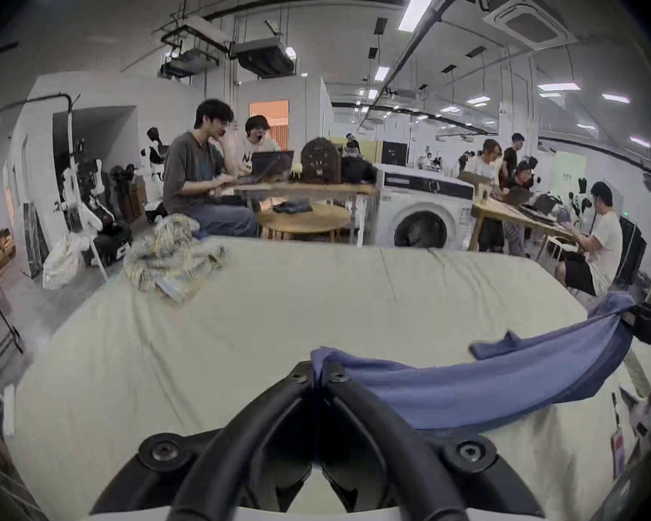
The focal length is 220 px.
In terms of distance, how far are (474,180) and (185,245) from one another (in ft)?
5.271

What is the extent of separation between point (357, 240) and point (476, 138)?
7864mm

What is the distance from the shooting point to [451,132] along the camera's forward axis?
5.992 metres

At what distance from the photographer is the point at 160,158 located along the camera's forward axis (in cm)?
239.0

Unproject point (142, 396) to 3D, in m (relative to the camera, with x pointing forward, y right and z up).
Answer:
(0.238, -0.324, -0.242)

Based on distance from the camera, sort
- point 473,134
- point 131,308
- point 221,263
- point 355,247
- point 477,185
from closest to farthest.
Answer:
1. point 131,308
2. point 221,263
3. point 355,247
4. point 477,185
5. point 473,134

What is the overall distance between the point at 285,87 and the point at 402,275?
614.3cm

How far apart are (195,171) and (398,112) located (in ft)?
24.634

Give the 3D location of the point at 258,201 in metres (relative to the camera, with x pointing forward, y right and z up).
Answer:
(1.668, -0.545, 0.484)

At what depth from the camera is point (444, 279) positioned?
64.5 centimetres

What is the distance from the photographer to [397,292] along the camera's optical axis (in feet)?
1.892

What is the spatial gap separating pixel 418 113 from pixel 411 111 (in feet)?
0.837

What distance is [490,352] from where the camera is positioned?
0.364 meters

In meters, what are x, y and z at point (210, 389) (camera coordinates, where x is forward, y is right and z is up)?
(0.292, -0.194, -0.220)

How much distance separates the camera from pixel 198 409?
25.3cm

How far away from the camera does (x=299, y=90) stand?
178.36 inches

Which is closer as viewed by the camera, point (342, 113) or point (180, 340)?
point (180, 340)

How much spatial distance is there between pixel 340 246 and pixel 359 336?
460 millimetres

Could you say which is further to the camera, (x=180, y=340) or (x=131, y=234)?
(x=131, y=234)

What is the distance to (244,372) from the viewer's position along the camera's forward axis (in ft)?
1.098

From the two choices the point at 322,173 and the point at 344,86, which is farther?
the point at 344,86

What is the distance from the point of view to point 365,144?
6.415 meters

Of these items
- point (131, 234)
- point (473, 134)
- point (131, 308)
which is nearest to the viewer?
point (131, 308)
